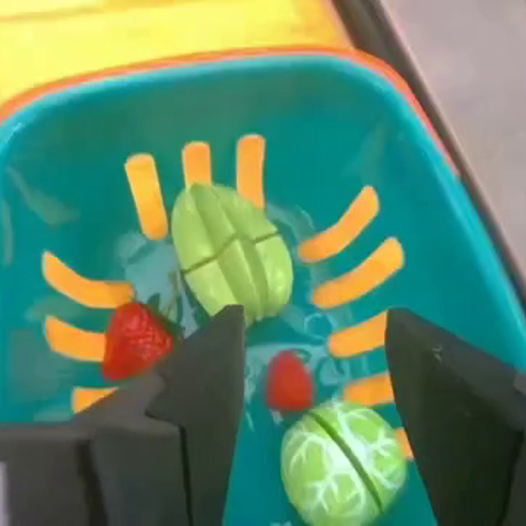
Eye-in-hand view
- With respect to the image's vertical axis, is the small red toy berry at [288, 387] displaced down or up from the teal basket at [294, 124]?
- Down
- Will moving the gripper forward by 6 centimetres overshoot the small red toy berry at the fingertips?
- No
